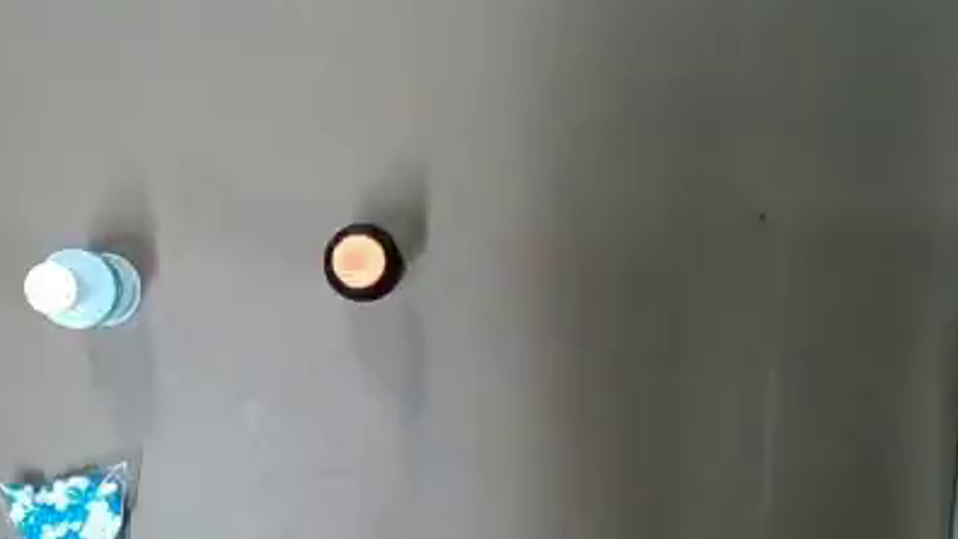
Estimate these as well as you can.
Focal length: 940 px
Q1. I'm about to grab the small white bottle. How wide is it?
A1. Probably around 1.8 inches.

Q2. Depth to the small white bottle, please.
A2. Approximately 20.6 inches.

